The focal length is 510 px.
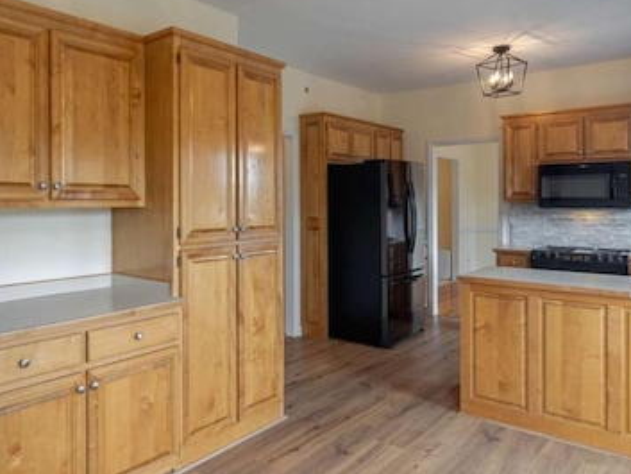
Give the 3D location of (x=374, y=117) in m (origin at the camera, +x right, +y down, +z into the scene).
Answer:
(0.70, -1.49, 6.32)

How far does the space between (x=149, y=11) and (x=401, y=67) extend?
2836 millimetres

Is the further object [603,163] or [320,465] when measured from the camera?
[603,163]

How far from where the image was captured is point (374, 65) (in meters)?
4.94

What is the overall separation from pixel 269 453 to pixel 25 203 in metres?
1.84

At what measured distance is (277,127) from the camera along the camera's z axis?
10.2 feet

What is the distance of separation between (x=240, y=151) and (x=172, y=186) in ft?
1.72

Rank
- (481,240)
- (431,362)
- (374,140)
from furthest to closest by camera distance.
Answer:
(481,240) → (374,140) → (431,362)

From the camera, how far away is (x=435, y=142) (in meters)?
6.04

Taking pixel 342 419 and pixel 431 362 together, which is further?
pixel 431 362

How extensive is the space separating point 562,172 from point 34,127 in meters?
4.57

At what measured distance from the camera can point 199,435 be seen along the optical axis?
2.69 meters

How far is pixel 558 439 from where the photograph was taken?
321cm

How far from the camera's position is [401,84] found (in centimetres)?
582

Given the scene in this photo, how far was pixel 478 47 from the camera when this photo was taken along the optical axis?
4.43m

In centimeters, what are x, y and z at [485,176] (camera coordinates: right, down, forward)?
(256, -97, 817)

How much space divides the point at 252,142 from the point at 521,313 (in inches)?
74.5

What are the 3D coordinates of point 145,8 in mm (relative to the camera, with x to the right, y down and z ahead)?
(-1015, -1364, 2840)

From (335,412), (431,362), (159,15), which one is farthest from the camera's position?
(431,362)

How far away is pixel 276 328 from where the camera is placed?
3171 millimetres

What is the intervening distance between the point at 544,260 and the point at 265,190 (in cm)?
318

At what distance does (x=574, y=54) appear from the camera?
4809mm
